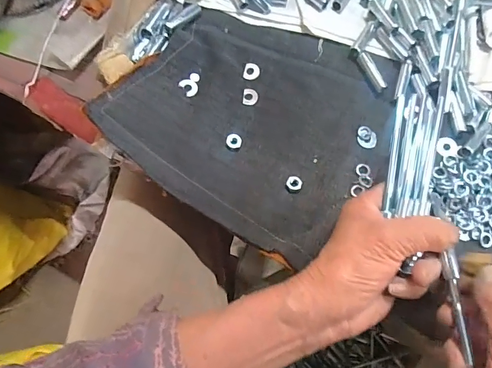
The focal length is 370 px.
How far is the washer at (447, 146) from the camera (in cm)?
35.3
